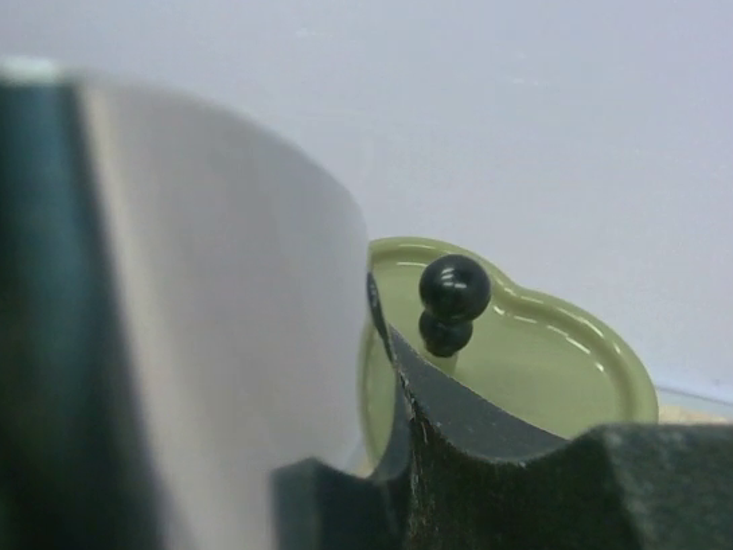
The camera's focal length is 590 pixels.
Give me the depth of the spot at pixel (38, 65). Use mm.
534 millimetres

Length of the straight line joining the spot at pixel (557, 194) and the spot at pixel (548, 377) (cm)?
26.4 centimetres

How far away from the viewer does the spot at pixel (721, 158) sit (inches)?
18.7 inches

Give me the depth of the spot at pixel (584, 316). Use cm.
32.1 centimetres

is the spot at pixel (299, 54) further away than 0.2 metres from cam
yes

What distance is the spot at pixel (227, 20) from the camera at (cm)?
47.4 centimetres

